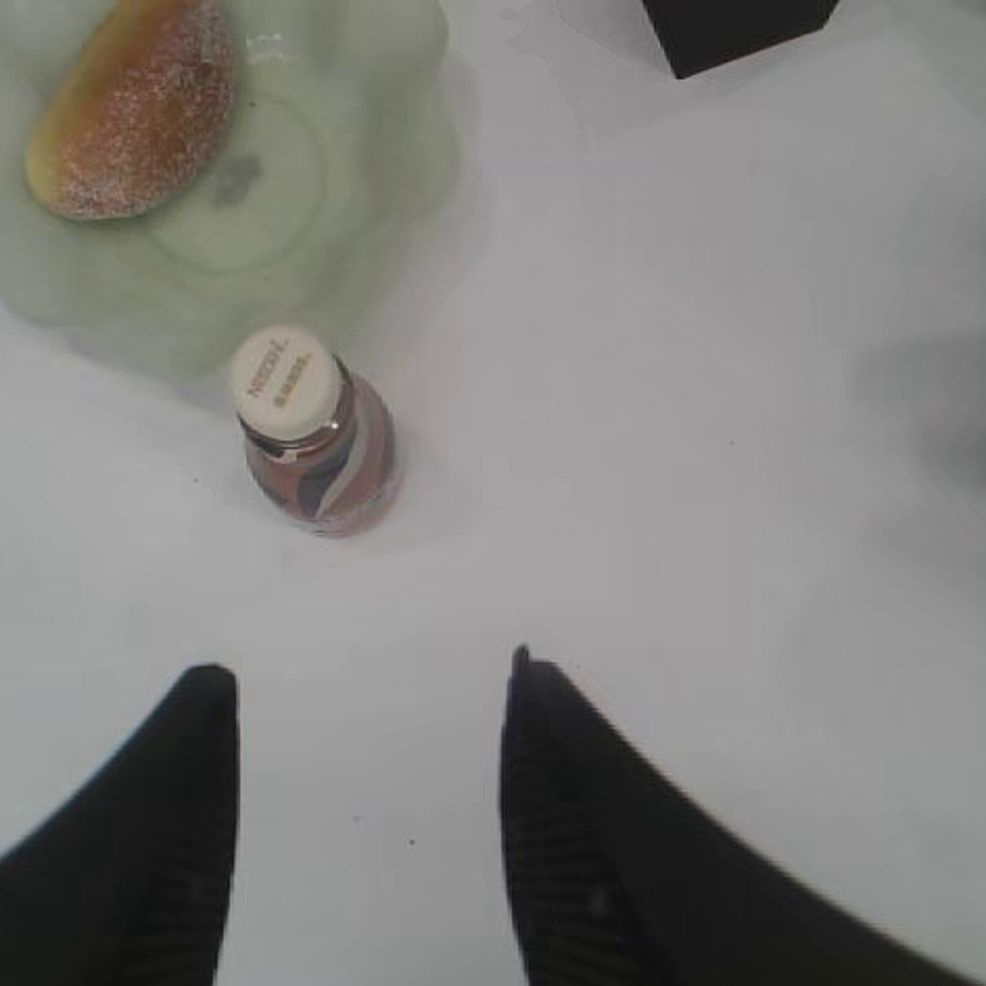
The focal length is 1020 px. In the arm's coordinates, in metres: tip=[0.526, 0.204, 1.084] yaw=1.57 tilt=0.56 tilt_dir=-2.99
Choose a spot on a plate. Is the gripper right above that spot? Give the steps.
Plate: pixel (370, 191)
Where the gripper would land: (425, 680)
Gap right in the image ≈ -0.025 m
Gap up in the image ≈ 0.219 m
Image right, in the arm's axes = (cos(yaw), sin(yaw)) = (cos(1.57), sin(1.57)) = (0.001, 1.000)
Image up, in the arm's axes = (-sin(yaw), cos(yaw)) = (-1.000, 0.001)
Move = gap right × image right + gap up × image up = -0.025 × (0.001, 1.000) + 0.219 × (-1.000, 0.001) = (-0.219, -0.025) m
Target = tip + move = (0.526, 0.204) + (-0.219, -0.025) = (0.307, 0.179) m
Distance to move = √((-0.219)² + (-0.025)²) = 0.220 m
Lined up (within 0.02 m)? 0.220 ≥ 0.02, so no
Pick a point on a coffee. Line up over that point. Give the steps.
Coffee: pixel (310, 431)
Where the gripper would land: (425, 680)
Gap right in the image ≈ -0.031 m
Gap up in the image ≈ 0.074 m
Image right, in the arm's axes = (cos(yaw), sin(yaw)) = (cos(1.57), sin(1.57)) = (0.001, 1.000)
Image up, in the arm's axes = (-sin(yaw), cos(yaw)) = (-1.000, 0.001)
Move = gap right × image right + gap up × image up = -0.031 × (0.001, 1.000) + 0.074 × (-1.000, 0.001) = (-0.074, -0.031) m
Target = tip + move = (0.526, 0.204) + (-0.074, -0.031) = (0.452, 0.173) m
Distance to move = √((-0.074)² + (-0.031)²) = 0.080 m
Lined up before moving (within 0.02 m)? 0.080 ≥ 0.02, so no
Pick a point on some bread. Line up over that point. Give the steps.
Bread: pixel (132, 103)
Where the gripper would land: (425, 680)
Gap right in the image ≈ -0.120 m
Gap up in the image ≈ 0.234 m
Image right, in the arm's axes = (cos(yaw), sin(yaw)) = (cos(1.57), sin(1.57)) = (0.001, 1.000)
Image up, in the arm's axes = (-sin(yaw), cos(yaw)) = (-1.000, 0.001)
Move = gap right × image right + gap up × image up = -0.120 × (0.001, 1.000) + 0.234 × (-1.000, 0.001) = (-0.234, -0.120) m
Target = tip + move = (0.526, 0.204) + (-0.234, -0.120) = (0.292, 0.084) m
Distance to move = √((-0.234)² + (-0.120)²) = 0.263 m
Lined up before moving (within 0.02 m)? 0.263 ≥ 0.02, so no
